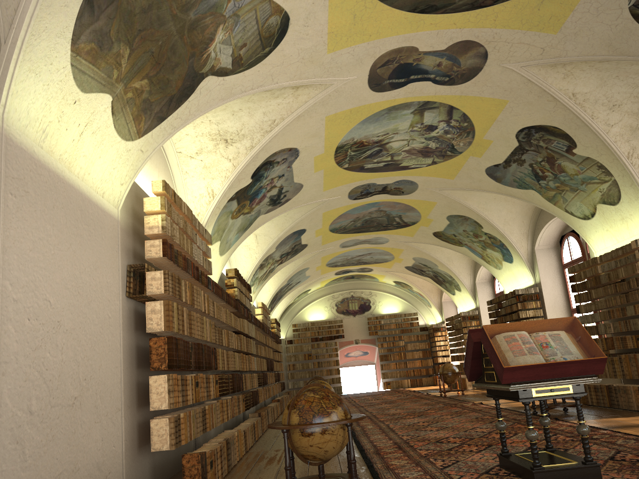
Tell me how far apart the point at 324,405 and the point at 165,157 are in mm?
7030

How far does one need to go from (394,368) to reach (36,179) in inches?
1286

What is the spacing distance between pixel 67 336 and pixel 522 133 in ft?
38.6

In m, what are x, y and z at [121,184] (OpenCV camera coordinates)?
(-2.88, -0.97, 8.06)

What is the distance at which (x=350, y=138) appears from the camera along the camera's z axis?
1424cm

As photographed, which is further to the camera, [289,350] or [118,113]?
[289,350]

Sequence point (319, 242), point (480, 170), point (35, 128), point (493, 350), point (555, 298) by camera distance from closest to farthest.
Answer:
point (35, 128) < point (493, 350) < point (480, 170) < point (555, 298) < point (319, 242)

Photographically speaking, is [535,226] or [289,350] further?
[289,350]

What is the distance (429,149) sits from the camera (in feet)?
51.6

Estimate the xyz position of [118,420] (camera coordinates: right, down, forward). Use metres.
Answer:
(-2.68, 2.26, 7.38)

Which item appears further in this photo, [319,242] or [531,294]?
[319,242]

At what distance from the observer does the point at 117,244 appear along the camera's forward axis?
7.97 meters

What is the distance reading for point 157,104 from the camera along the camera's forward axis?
26.2 ft

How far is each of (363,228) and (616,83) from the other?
13592mm

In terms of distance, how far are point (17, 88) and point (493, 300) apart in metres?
20.6

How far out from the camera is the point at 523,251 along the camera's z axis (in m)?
20.7

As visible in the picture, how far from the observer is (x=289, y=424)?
6829 millimetres

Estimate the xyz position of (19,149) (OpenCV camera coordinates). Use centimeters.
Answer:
(-293, -98, 541)

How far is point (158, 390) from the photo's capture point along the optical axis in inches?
318

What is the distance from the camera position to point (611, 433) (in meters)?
9.84

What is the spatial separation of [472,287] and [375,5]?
21.3 meters

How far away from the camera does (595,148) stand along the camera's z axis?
1311 cm

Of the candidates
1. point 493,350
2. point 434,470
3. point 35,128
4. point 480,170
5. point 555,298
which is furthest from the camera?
point 555,298
